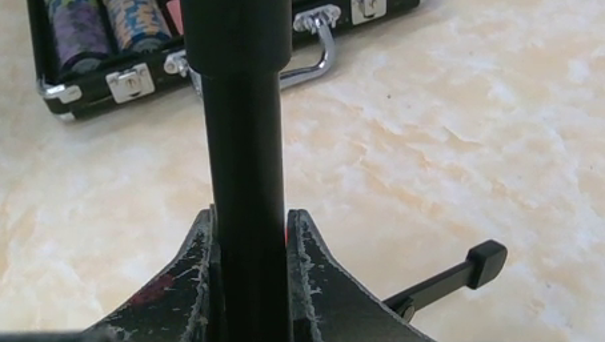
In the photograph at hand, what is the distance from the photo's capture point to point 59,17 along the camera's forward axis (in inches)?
16.32

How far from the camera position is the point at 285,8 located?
0.297ft

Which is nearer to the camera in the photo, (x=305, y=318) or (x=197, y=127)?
(x=305, y=318)

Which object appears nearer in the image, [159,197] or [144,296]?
[144,296]

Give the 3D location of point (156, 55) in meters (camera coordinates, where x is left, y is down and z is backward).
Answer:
(0.100, -0.079, -0.386)

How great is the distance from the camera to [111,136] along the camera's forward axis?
393 millimetres

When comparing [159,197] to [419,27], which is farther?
[419,27]

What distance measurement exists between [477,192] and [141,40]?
0.243m

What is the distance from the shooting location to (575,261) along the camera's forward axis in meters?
0.306

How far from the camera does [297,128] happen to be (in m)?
0.384

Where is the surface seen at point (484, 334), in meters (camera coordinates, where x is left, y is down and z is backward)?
(-0.087, 0.079, -0.284)

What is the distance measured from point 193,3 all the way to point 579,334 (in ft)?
0.870

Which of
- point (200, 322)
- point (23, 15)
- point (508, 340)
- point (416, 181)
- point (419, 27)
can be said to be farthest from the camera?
point (23, 15)

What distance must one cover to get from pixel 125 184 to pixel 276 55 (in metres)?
0.293

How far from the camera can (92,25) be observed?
406mm

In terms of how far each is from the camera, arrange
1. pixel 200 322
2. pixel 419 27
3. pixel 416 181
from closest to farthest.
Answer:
pixel 200 322 < pixel 416 181 < pixel 419 27

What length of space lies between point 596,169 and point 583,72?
87 mm

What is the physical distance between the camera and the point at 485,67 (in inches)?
16.06

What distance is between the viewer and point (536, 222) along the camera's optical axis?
0.322 m

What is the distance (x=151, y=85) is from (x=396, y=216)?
19.0 centimetres

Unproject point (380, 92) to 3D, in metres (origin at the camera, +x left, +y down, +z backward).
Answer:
(-0.053, -0.055, -0.399)

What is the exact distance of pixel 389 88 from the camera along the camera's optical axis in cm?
40.1

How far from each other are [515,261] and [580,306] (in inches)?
1.44
